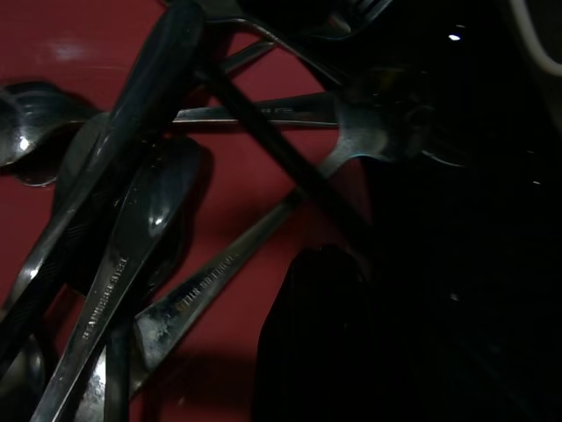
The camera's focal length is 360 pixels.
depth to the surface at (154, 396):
10cm
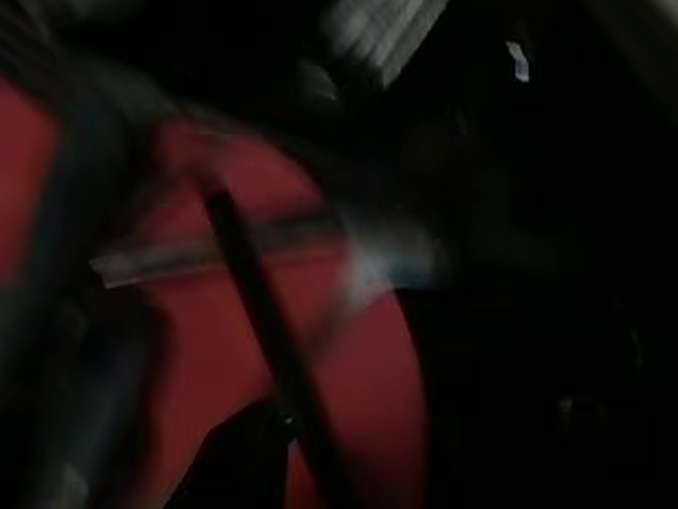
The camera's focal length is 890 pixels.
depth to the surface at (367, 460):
18cm
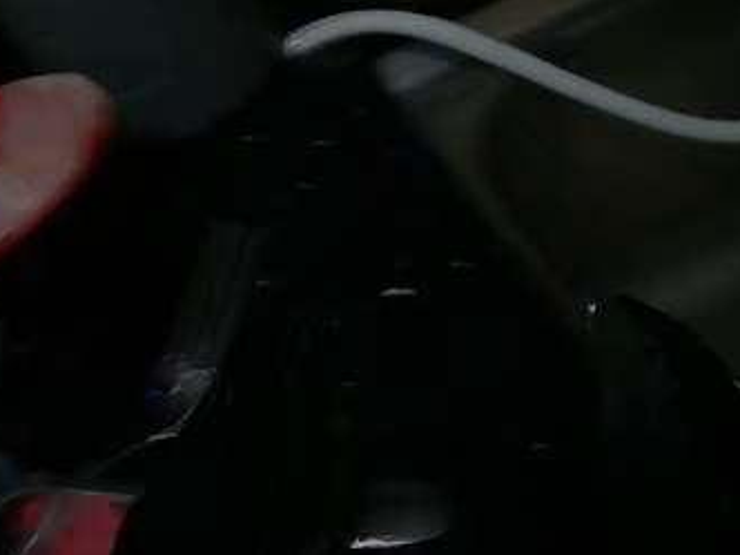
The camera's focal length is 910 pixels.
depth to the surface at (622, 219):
49cm
